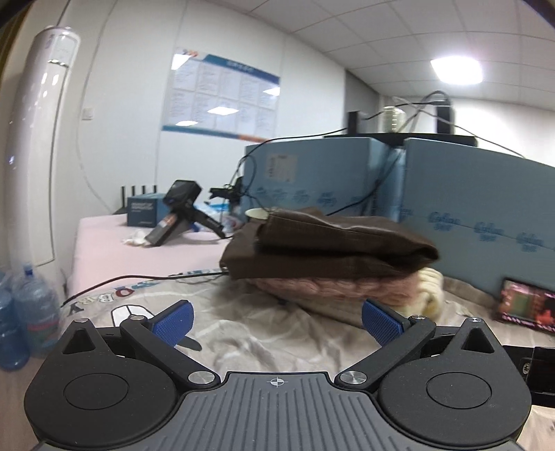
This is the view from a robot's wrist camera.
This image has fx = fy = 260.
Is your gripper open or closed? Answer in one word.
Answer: Open
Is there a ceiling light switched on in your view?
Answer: Yes, it is on.
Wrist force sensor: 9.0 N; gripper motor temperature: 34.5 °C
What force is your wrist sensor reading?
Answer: 9.0 N
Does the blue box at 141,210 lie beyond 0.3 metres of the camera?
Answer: Yes
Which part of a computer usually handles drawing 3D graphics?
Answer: The graphics card (GPU)
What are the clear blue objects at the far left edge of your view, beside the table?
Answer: Plastic water bottles
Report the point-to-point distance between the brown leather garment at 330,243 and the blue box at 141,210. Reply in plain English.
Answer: The vector from the brown leather garment at 330,243 to the blue box at 141,210 has a length of 0.695 metres.
